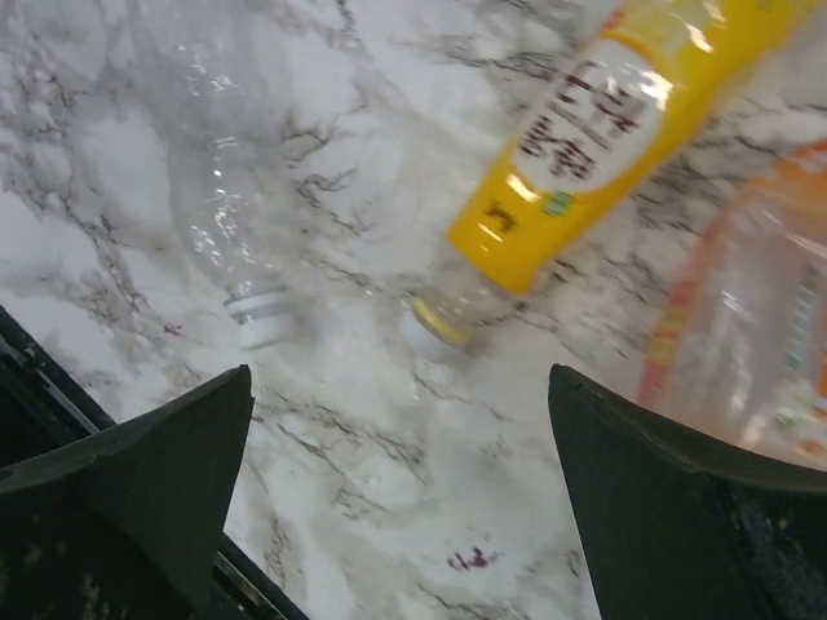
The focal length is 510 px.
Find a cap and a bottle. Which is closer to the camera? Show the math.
Cap: at (420, 339), depth: about 22.0 cm
Bottle: at (633, 97), depth: about 16.7 cm
Comparison: 16.7 < 22.0
Closer to the camera: bottle
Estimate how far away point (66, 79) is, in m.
0.344
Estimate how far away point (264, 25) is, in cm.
29.3
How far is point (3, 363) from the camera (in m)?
0.360
